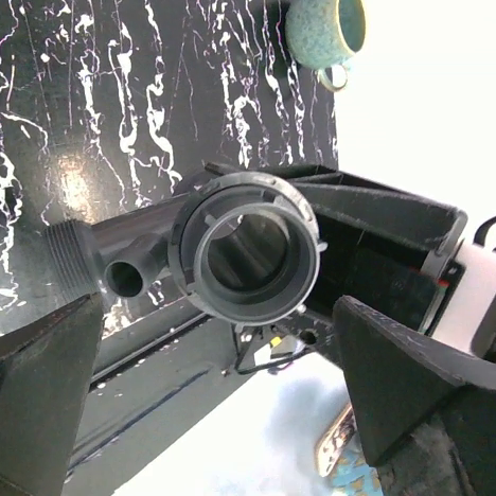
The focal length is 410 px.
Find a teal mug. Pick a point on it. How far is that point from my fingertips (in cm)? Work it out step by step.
Where the fingertips would meet: pixel (216, 299), depth ≈ 14.9 cm
Teal mug: pixel (324, 16), depth ≈ 52.7 cm
Forward = object depth - fingertip depth = 52.7 - 14.9 = 37.8 cm
Right of the fingertips ≈ 13.4 cm
Down from the fingertips ≈ -31.4 cm
Total distance = √(forward² + right² + down²) = √(37.8² + 13.4² + (-31.4)²) = 50.9 cm
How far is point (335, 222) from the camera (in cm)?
23.9
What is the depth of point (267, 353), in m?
0.61
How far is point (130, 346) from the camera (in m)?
0.43
